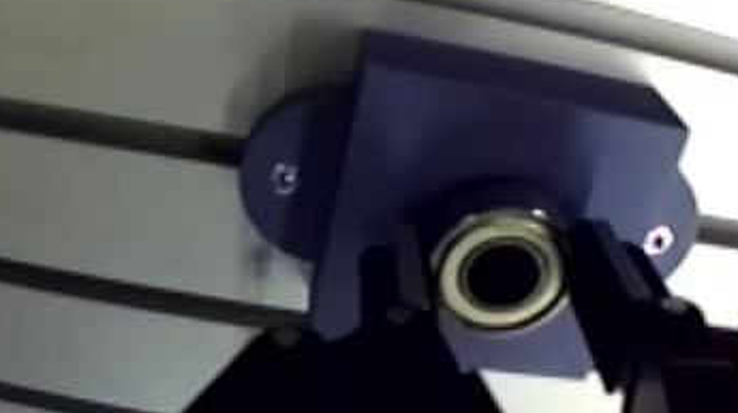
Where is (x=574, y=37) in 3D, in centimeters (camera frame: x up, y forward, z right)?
(4.0, 18.9, 4.9)

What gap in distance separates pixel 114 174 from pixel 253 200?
0.128 feet

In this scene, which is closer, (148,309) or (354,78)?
(354,78)

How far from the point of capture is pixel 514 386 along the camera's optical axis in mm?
245

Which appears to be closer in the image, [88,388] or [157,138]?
[157,138]

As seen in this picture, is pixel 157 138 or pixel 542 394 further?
pixel 542 394

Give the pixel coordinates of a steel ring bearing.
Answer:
(508,274)

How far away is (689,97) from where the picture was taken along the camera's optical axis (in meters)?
0.197

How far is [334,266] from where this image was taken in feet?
0.617

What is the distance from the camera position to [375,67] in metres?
0.167

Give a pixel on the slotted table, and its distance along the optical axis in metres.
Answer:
(54,20), 0.182 metres

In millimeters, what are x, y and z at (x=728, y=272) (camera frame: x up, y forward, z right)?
(-20, 225, 106)

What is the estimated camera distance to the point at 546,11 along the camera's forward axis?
189 mm

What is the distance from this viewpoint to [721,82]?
0.641 ft

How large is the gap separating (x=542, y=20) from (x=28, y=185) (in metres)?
0.138

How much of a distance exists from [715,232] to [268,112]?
131mm

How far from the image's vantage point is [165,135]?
8.04 inches

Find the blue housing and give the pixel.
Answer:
[493,148]

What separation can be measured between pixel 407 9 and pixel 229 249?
79 mm

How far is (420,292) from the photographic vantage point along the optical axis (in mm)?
148
